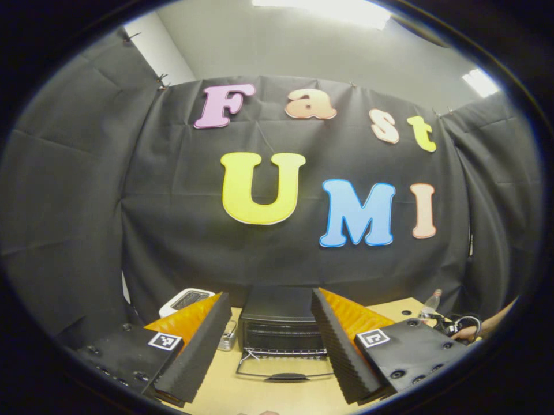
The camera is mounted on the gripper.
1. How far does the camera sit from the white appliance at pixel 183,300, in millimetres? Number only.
472
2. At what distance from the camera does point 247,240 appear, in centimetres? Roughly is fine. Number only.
73
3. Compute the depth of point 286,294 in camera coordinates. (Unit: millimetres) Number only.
548
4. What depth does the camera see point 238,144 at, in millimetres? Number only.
773
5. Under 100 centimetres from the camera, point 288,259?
Yep
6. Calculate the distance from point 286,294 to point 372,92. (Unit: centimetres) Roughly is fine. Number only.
125
